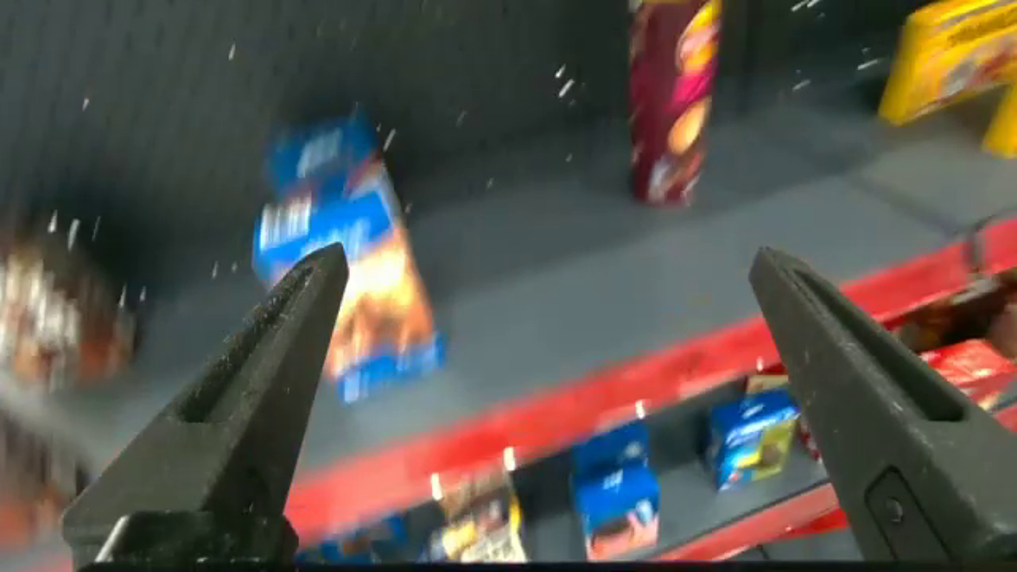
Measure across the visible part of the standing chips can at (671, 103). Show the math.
Real span ≈ 6.6 cm
Edge pixels: (630, 103), (711, 103)
Apparent span = 711 - 630 = 81 px
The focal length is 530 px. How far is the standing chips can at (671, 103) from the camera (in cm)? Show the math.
Depth = focal length · real span / apparent span = 530 · 6.6 / 81 = 43.2 cm
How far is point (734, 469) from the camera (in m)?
0.66
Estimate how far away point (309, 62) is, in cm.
43.8
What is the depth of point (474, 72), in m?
0.48
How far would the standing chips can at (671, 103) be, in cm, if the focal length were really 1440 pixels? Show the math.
Depth = focal length · real span / apparent span = 1440 · 6.6 / 81 = 117.3 cm
